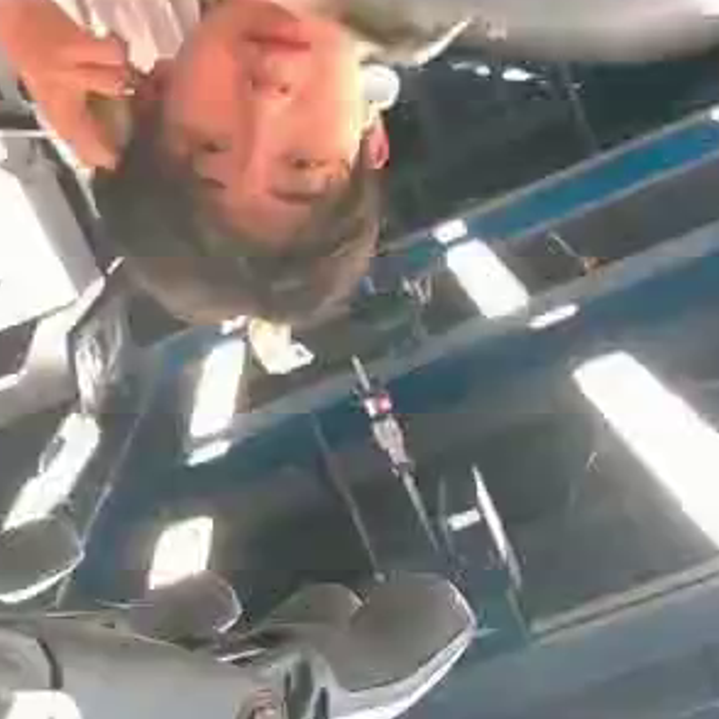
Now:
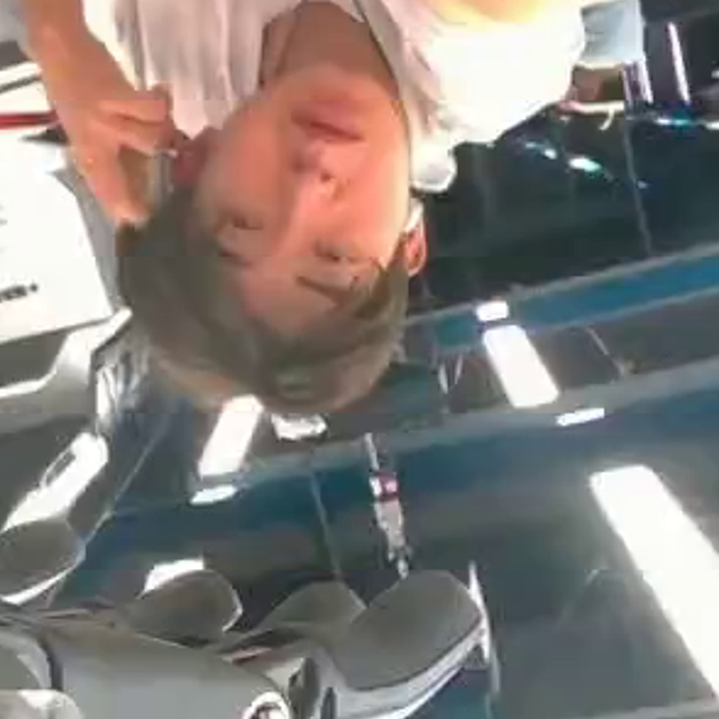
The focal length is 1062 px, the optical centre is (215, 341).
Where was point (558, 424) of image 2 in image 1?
[533, 326]
